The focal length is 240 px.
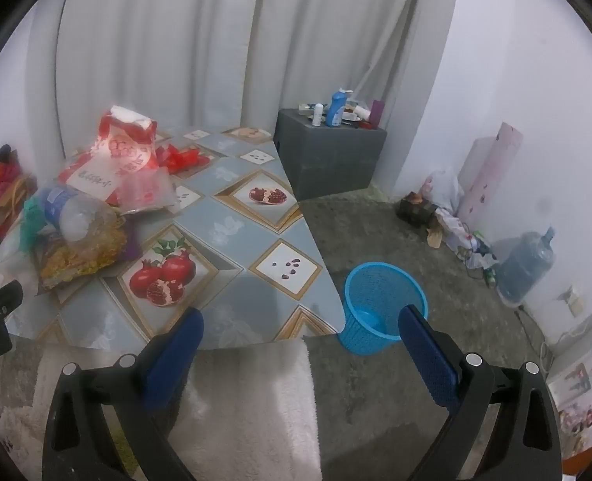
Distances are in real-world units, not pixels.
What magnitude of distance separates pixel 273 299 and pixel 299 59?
122.6 centimetres

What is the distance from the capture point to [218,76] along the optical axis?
2.994 ft

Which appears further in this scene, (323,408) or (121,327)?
(323,408)

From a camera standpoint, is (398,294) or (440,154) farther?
(440,154)

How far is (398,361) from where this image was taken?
0.671 metres

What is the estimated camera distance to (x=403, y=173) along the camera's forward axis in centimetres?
129.1

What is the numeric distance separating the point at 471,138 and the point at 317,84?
1063mm

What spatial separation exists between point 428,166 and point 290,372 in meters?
1.458

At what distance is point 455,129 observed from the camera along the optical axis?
1.111 m

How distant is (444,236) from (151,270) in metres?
1.394

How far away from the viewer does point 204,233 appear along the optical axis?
0.298 meters

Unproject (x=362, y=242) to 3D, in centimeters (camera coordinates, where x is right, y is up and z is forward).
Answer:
(30.5, -0.8, 107.4)

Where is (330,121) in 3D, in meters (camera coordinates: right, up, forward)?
(0.157, 0.554, 1.003)

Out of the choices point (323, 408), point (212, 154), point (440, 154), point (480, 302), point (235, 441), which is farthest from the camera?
point (440, 154)

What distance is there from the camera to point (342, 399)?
1.864ft

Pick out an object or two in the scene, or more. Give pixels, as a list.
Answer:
- blue mesh basket (379,283)

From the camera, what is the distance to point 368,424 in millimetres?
514

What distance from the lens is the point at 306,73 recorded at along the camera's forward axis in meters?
1.044
